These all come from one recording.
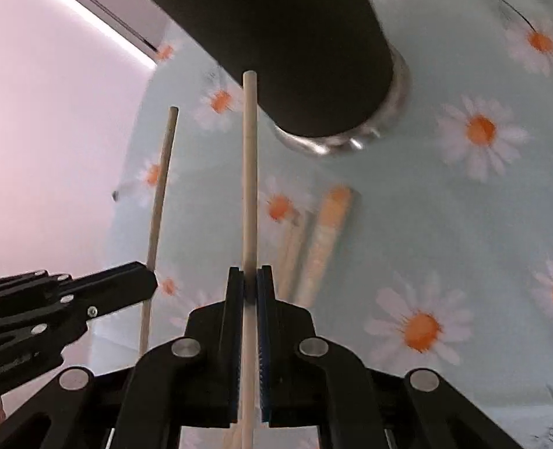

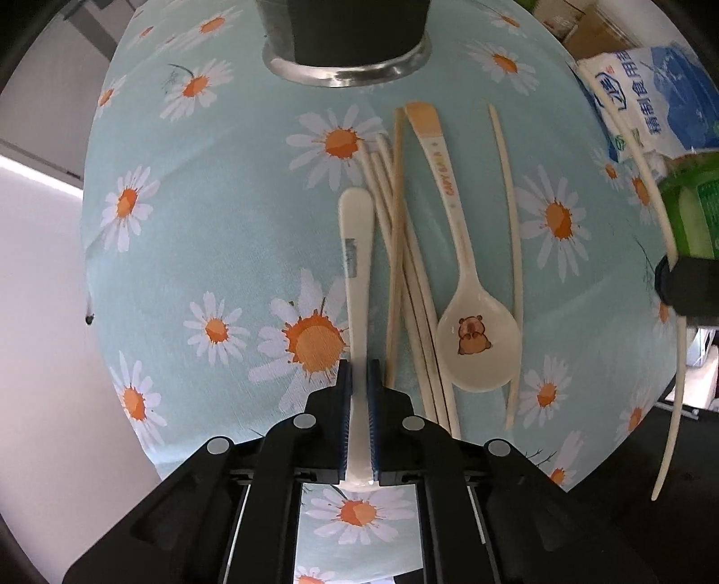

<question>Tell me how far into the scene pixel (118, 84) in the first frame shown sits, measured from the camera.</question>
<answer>155.3cm.</answer>
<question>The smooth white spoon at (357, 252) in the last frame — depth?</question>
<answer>12.7cm.</answer>
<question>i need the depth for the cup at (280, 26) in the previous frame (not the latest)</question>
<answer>15.2cm.</answer>
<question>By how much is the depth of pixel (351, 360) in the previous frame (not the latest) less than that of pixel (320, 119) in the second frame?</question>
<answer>5.0cm.</answer>
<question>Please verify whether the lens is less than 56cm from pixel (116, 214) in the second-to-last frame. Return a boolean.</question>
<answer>True</answer>
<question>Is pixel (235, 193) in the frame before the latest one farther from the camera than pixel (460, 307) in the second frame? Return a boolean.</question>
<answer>True</answer>
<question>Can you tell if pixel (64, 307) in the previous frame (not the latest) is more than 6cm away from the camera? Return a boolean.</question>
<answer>True</answer>
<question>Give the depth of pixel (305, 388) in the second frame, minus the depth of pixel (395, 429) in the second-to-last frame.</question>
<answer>5.9cm.</answer>
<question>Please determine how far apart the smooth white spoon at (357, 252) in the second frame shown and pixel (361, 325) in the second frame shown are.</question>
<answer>3.4cm.</answer>
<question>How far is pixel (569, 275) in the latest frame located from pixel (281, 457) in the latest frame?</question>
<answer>16.9cm.</answer>
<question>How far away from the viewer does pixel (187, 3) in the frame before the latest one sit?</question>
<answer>13.8cm.</answer>
